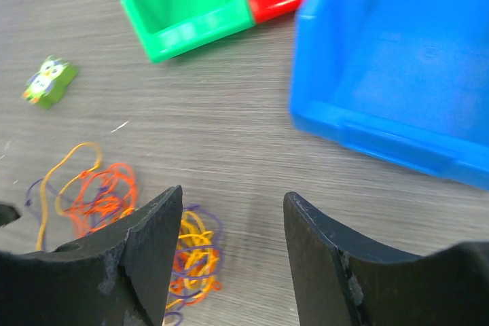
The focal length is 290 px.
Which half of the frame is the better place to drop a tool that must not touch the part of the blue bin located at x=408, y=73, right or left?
Left.

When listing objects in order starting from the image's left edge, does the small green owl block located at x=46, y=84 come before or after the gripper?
Before.

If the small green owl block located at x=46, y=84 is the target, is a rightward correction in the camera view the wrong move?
Yes.

